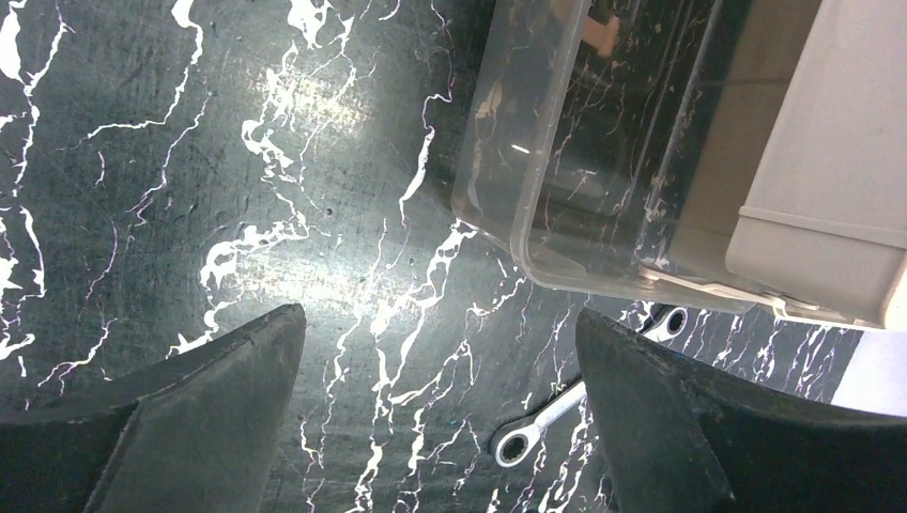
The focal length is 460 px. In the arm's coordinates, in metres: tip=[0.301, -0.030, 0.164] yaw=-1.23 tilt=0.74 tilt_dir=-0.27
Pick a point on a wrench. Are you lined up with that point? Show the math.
Wrench: pixel (515, 438)
Where the gripper would land if it went straight down: (324, 226)
Gap right in the image ≈ 0.145 m
Gap up in the image ≈ -0.196 m
Image right, in the arm's axes = (cos(yaw), sin(yaw)) = (cos(-1.23), sin(-1.23)) = (0.334, -0.942)
Image up, in the arm's axes = (-sin(yaw), cos(yaw)) = (0.942, 0.334)
Move = gap right × image right + gap up × image up = 0.145 × (0.334, -0.942) + (-0.196) × (0.942, 0.334) = (-0.136, -0.202) m
New position = tip + move = (0.301, -0.030) + (-0.136, -0.202) = (0.165, -0.232) m
Length of the move = √((-0.136)² + (-0.202)²) = 0.244 m
Lined up (within 0.02 m)? 0.244 ≥ 0.02, so no
